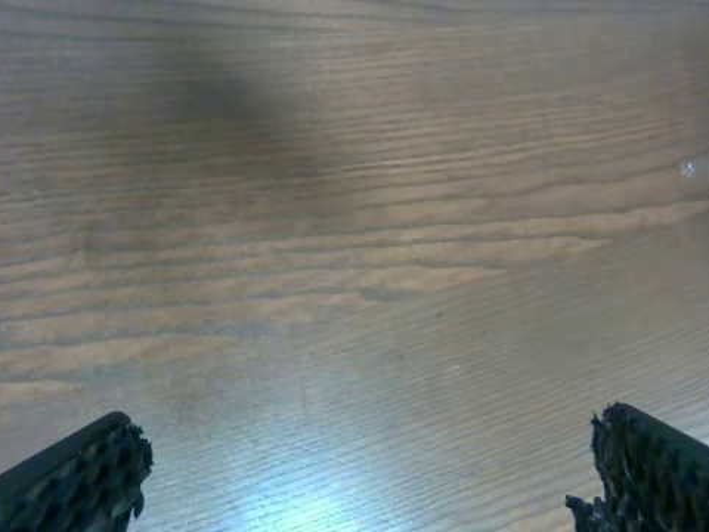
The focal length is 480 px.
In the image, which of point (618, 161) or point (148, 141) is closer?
point (148, 141)

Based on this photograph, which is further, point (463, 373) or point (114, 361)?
point (463, 373)

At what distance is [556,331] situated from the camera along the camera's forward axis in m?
0.341

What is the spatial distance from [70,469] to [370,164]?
0.272m

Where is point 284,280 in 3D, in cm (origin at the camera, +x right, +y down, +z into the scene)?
(-4.2, 0.8, 29.3)

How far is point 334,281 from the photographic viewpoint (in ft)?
0.991

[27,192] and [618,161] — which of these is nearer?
[27,192]

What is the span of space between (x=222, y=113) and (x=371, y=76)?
106 millimetres

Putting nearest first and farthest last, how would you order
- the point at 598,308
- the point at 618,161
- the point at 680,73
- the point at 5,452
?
the point at 5,452, the point at 598,308, the point at 618,161, the point at 680,73

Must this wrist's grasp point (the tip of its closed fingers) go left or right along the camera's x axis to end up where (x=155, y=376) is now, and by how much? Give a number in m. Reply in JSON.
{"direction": "left", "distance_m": 0.111}

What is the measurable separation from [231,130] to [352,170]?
8.0 centimetres

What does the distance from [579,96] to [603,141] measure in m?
0.041

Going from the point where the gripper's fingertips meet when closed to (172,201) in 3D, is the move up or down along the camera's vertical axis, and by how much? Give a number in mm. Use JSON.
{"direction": "up", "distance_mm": 71}

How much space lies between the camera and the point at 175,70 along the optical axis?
29.6cm

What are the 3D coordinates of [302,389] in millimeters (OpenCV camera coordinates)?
(-31, 73, 286)

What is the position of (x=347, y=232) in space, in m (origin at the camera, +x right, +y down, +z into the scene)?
(-0.004, -0.021, 0.309)

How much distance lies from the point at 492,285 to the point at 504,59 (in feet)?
0.586

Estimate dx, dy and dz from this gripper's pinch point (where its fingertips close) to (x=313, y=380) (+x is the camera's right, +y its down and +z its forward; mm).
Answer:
(-26, 35, 193)

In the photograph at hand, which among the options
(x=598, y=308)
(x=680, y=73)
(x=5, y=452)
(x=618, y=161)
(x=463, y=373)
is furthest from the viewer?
(x=680, y=73)

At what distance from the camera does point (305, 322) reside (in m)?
0.293

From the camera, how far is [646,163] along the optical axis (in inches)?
15.43

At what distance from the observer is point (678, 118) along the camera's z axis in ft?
1.349

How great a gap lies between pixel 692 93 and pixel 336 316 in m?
0.388

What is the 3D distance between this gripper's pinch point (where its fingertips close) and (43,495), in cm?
5.3

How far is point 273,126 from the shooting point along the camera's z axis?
1.008ft

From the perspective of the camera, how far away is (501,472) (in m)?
0.312

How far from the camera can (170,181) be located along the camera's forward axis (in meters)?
0.284
